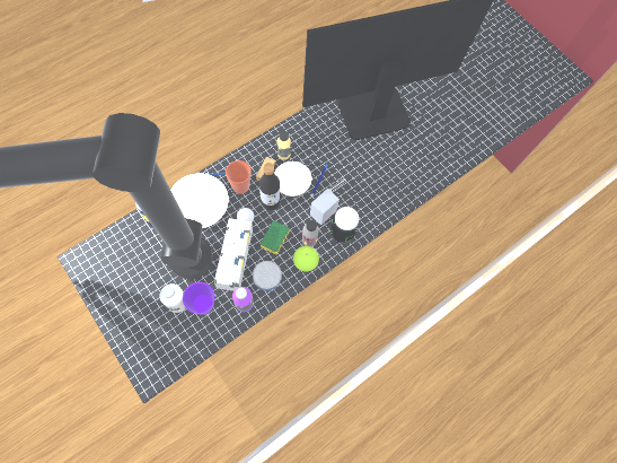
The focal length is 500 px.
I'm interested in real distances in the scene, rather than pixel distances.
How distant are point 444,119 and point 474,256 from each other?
838 millimetres

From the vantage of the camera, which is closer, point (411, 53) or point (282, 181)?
point (411, 53)

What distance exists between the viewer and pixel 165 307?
144.2 centimetres

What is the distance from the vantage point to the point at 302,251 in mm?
1451

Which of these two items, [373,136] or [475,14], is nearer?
[475,14]

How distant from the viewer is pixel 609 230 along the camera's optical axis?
2.395 metres

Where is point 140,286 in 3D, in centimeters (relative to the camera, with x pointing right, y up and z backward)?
(-49.5, -16.1, -146.0)

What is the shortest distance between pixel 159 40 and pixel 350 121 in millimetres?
1519

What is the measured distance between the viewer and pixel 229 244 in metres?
1.448

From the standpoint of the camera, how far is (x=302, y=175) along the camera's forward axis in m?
1.605

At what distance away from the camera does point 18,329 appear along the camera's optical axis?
209.9 cm

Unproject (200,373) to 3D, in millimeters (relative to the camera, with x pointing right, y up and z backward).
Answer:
(-451, -588, -2075)

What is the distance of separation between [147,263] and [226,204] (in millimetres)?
293

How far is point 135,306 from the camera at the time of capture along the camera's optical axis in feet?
4.721

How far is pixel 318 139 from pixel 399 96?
1.103ft

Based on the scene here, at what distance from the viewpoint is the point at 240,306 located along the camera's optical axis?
1.380 metres

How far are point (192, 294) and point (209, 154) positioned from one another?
1.169 meters

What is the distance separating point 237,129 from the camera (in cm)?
249.2

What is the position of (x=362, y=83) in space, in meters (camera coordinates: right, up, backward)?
(0.165, 0.454, -1.509)

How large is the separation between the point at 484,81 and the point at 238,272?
3.679 feet

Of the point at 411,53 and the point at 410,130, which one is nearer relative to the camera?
the point at 411,53
